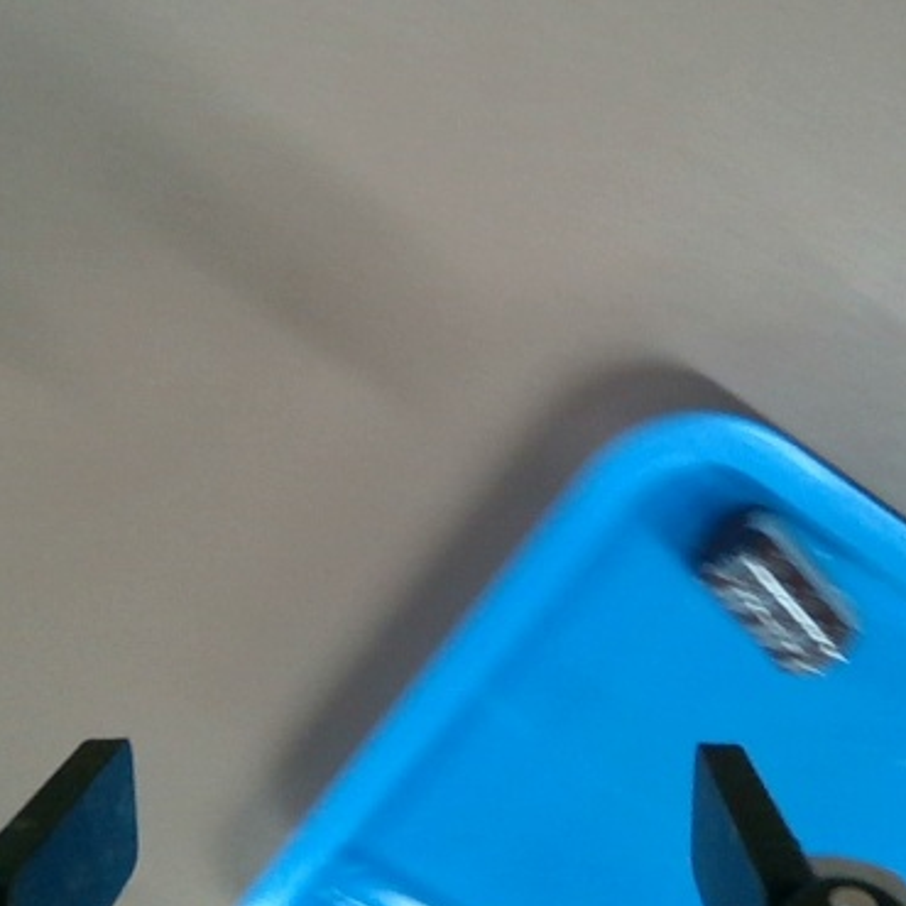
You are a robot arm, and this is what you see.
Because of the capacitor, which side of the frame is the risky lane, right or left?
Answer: right
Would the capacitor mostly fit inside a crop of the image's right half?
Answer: yes
